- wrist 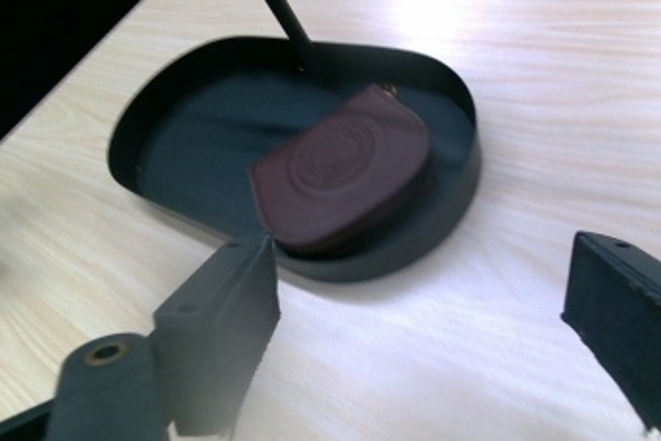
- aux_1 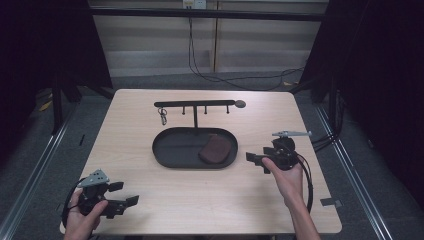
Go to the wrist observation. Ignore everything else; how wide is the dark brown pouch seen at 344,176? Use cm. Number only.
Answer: 10.4
